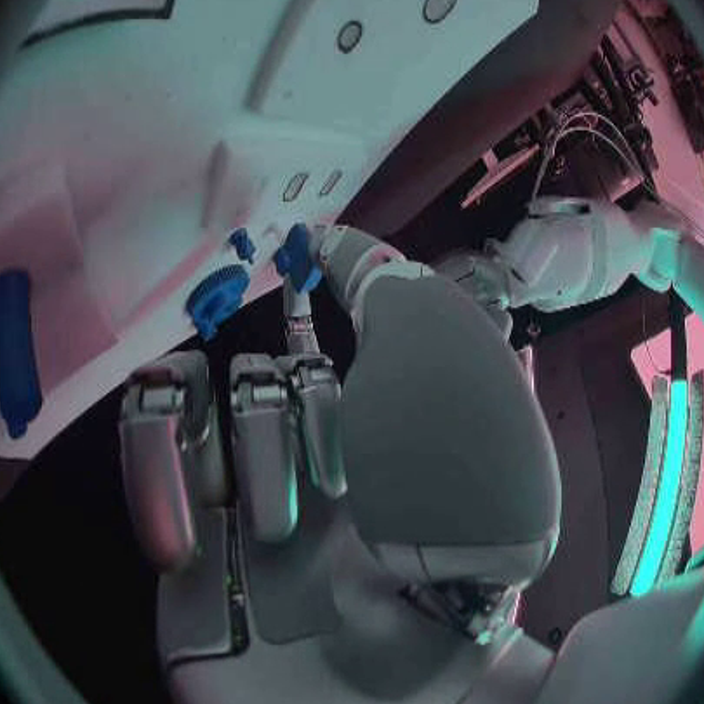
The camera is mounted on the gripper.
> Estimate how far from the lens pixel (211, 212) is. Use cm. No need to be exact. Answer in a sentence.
From the lens, pixel (211, 212) is about 10 centimeters away.
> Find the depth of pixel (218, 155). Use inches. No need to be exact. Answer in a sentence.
Pixel (218, 155) sits 3 inches from the camera.
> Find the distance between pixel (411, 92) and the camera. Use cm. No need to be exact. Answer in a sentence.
The camera is separated from pixel (411, 92) by 11 centimeters.
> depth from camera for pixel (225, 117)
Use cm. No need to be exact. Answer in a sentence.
Relative to the camera, pixel (225, 117) sits at a depth of 7 centimeters.
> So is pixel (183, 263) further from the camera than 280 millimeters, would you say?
No
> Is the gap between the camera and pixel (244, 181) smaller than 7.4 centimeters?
No
